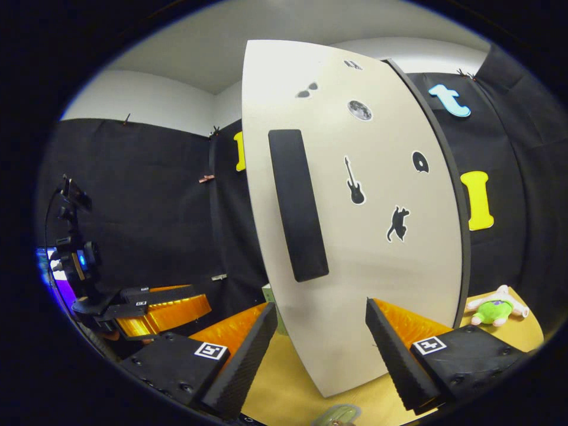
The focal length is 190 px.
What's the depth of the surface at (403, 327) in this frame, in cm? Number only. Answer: 7.4
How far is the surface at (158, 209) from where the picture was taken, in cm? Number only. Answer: 74.8
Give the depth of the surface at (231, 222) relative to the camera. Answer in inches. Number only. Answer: 38.8
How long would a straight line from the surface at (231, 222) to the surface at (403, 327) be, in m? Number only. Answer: 0.975
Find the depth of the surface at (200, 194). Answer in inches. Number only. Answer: 39.1
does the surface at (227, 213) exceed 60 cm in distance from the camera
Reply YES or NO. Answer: YES
